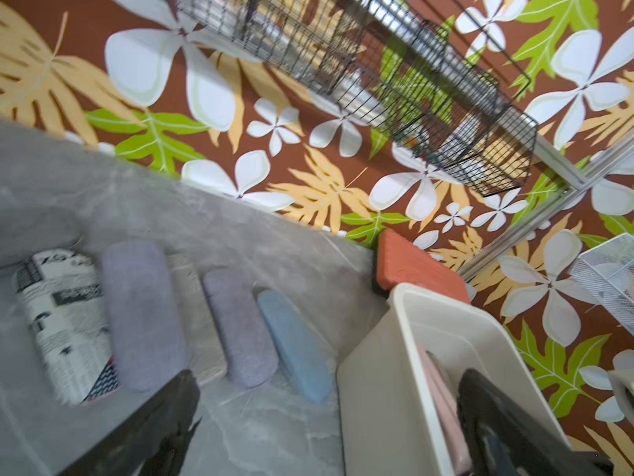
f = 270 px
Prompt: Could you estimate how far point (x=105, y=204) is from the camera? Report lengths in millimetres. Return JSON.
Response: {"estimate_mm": 404}

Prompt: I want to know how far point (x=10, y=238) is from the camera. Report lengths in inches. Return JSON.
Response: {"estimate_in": 11.3}

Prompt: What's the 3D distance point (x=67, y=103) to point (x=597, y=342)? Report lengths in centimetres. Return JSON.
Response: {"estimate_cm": 108.7}

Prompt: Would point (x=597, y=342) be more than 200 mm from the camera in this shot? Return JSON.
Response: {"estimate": true}

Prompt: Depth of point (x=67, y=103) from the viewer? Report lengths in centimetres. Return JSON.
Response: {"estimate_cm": 43.5}

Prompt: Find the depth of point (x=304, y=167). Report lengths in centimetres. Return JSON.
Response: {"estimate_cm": 55.5}

